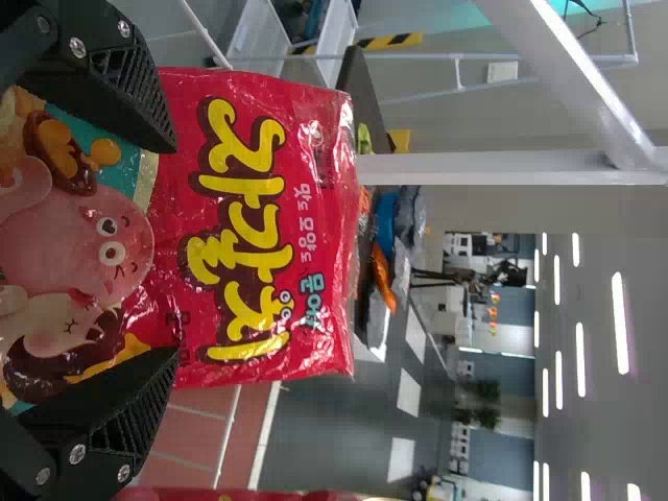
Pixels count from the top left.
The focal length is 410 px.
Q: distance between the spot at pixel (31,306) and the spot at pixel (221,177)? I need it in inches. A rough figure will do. 4 inches
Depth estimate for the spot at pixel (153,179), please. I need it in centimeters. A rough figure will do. 18 centimeters
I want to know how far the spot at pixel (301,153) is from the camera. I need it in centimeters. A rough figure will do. 23 centimeters
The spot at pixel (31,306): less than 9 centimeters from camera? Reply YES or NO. NO
